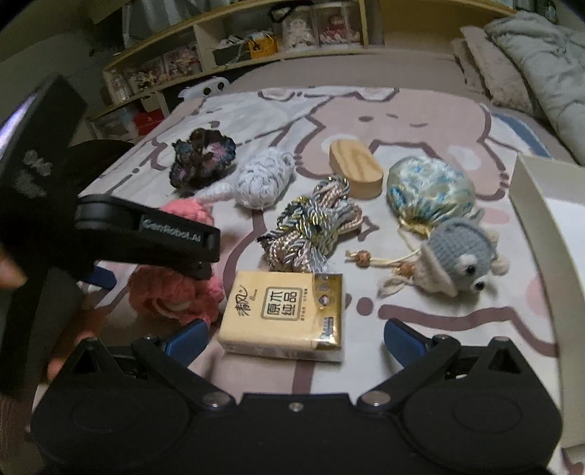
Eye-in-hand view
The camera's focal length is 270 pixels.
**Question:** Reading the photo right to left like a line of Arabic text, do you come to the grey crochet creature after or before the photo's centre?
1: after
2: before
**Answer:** 2

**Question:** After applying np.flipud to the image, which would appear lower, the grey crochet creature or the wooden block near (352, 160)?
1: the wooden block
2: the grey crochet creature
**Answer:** 1

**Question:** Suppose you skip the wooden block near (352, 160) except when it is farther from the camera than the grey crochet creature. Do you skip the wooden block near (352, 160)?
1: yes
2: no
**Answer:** 2

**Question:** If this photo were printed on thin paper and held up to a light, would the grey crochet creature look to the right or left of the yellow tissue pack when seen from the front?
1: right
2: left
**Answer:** 1

